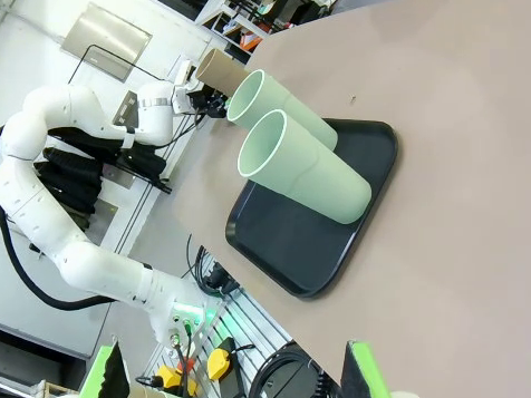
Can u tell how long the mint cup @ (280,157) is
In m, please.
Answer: 0.172
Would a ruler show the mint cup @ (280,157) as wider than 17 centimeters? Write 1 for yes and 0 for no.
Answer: 0
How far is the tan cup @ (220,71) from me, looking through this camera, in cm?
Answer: 85.4
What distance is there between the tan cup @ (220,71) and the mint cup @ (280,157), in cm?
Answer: 52.8
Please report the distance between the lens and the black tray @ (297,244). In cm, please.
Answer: 58.7
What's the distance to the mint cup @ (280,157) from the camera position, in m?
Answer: 0.417
